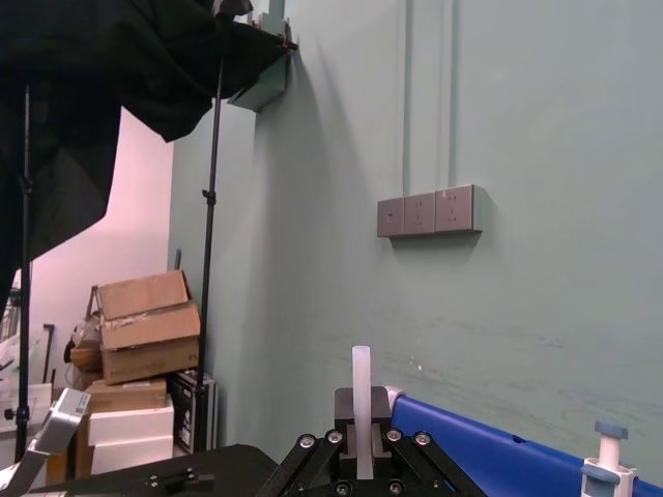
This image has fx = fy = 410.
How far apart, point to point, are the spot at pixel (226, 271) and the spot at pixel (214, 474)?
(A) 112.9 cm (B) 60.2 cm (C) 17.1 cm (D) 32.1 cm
A
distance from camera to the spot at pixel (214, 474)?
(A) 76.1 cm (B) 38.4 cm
A
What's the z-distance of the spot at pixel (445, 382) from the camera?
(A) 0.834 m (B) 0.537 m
A
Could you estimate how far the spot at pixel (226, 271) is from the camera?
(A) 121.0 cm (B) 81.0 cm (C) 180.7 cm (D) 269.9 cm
C
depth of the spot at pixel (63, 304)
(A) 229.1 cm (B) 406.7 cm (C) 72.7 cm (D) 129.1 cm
A
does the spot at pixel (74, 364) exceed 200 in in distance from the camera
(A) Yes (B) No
B
